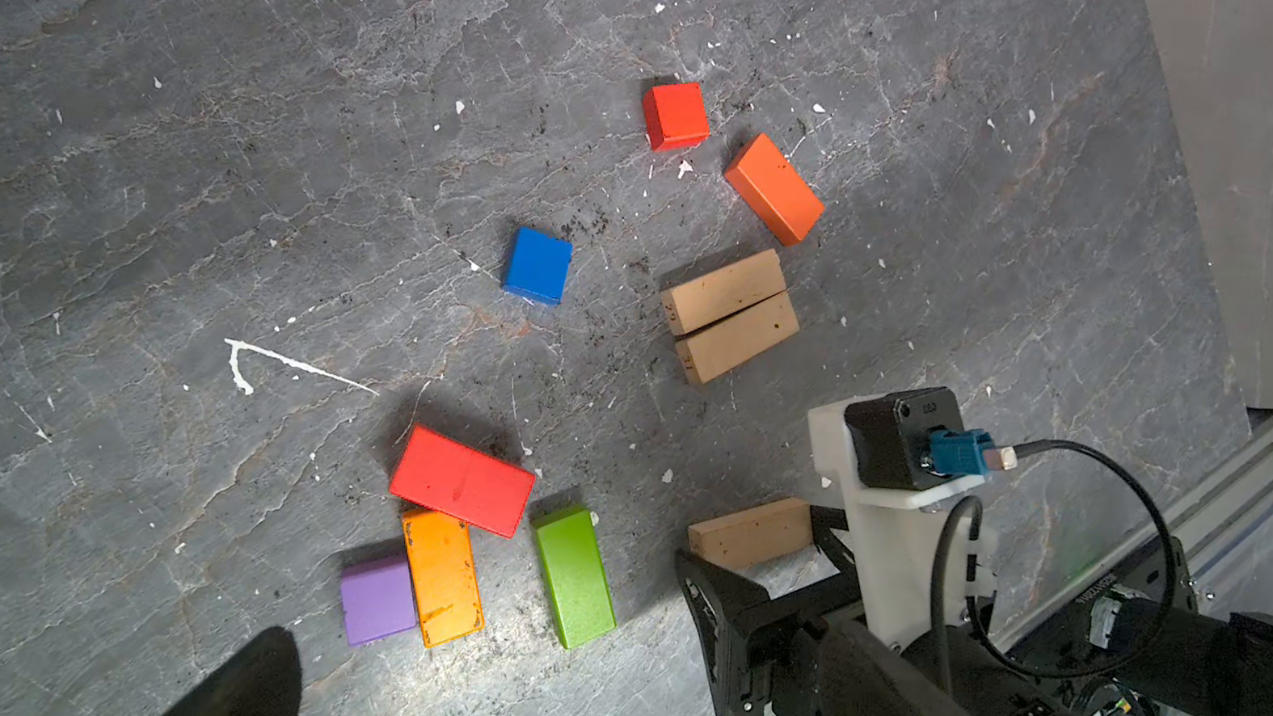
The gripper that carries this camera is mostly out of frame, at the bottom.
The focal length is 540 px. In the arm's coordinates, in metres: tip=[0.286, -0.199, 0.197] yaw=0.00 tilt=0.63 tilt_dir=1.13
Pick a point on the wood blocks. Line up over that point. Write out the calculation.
Wood blocks: pixel (461, 480)
Where the gripper would land: (453, 506)
Offset right in the image ≈ 0.003 m
Offset up in the image ≈ 0.011 m
Image right, in the arm's axes = (cos(yaw), sin(yaw)) = (cos(0.00), sin(0.00)) = (1.000, 0.000)
Image up, in the arm's axes = (-sin(yaw), cos(yaw)) = (0.000, 1.000)
Move = offset right × image right + offset up × image up = 0.003 × (1.000, 0.000) + 0.011 × (0.000, 1.000) = (0.003, 0.011) m
Target = tip + move = (0.286, -0.199) + (0.003, 0.011) = (0.289, -0.188) m
Length of the move = √(0.003² + 0.011²) = 0.011 m
Already lined up (within 0.02 m)? 0.011 < 0.02, so yes
